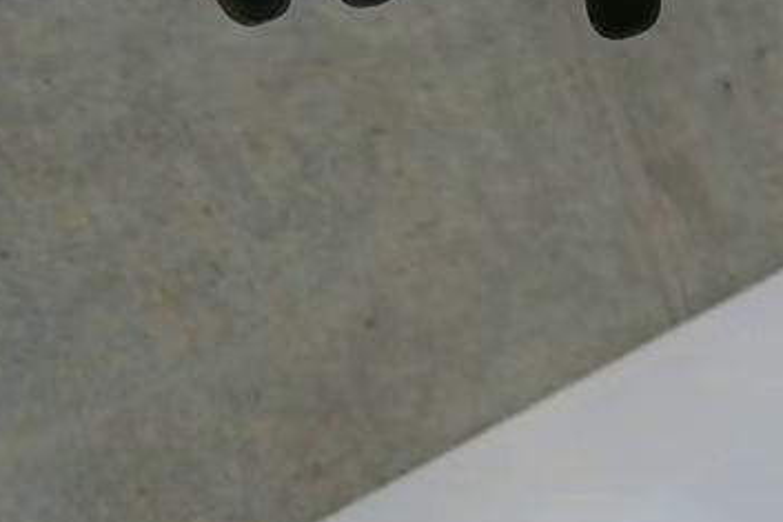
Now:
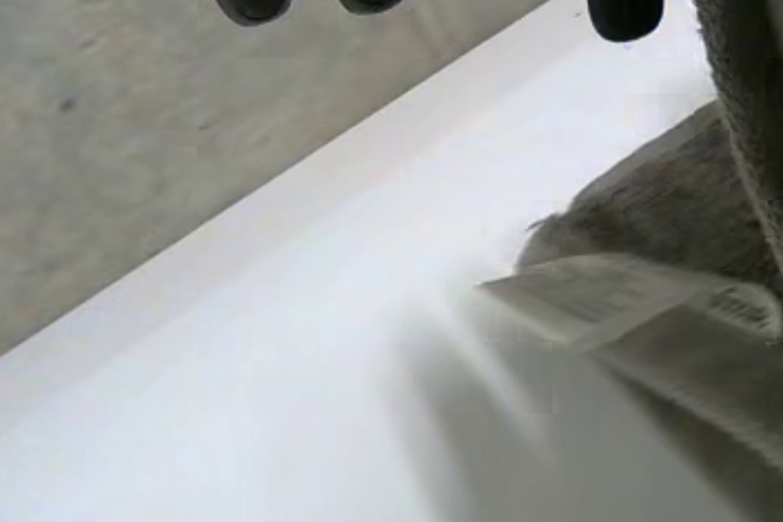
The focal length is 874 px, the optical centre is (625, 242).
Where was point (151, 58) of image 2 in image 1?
[448, 290]
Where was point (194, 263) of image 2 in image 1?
[460, 486]
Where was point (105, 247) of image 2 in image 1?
[366, 460]
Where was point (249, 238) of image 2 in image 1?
[521, 469]
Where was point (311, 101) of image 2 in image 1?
[566, 343]
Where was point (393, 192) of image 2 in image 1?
[677, 443]
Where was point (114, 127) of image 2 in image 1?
[402, 348]
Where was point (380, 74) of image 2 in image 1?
[625, 325]
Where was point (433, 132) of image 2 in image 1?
[695, 388]
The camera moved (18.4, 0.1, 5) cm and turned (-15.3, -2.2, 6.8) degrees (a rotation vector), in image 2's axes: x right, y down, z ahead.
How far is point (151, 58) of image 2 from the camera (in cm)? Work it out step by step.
Match in image 1: (448, 290)
Lens distortion: small
With the camera's turn undone = (448, 290) rotated by (15.3, 2.2, -6.8) degrees = (473, 74)
Disparity in x = 473 - 151 = 322 px
Pixels from centre = 473 - 625 = -152 px
Depth = (focal length * move right - pixels from centre * move ahead) / disparity = (874 * 18.4 - (-152) * 5) / 322 = (16081.6 - (-760)) / 322 = 16841.6 / 322 = 52.3 cm
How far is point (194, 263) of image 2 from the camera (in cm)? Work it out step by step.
Match in image 1: (460, 486)
Lens distortion: small
With the camera's turn undone = (460, 486) rotated by (15.3, 2.2, -6.8) degrees = (516, 261)
Disparity in x = 516 - 194 = 322 px
Pixels from centre = 516 - 625 = -109 px
Depth = (focal length * move right - pixels from centre * move ahead) / disparity = (874 * 18.4 - (-109) * 5) / 322 = (16081.6 - (-545)) / 322 = 16626.6 / 322 = 51.6 cm
